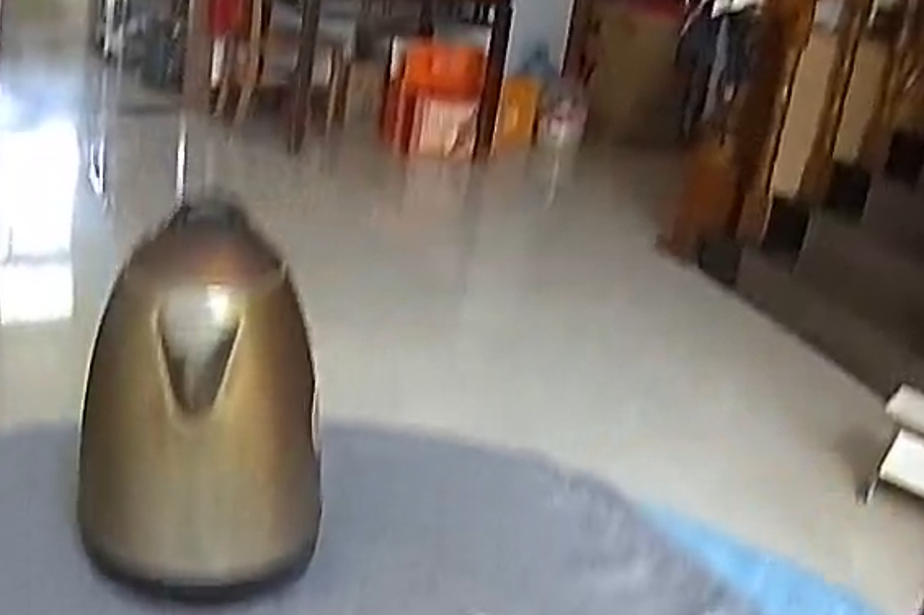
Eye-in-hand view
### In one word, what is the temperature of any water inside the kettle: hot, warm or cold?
Unknown

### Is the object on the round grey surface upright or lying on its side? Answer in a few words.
Standing upright

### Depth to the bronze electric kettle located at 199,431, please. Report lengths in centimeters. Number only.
52.9

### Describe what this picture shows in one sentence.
A shiny bronze-gold kettle stands on a grey surface in a room with a glossy pale floor, with orange items in the background and a staircase on the right.

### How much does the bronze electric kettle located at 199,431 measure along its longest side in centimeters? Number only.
23.2

